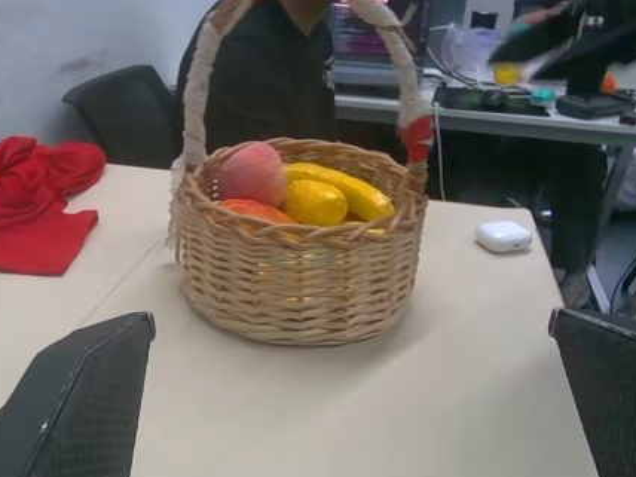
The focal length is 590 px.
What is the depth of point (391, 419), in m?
0.384
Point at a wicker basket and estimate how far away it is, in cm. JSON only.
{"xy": [308, 286], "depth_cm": 41.3}
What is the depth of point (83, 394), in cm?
7.1
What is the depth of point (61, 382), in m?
0.070
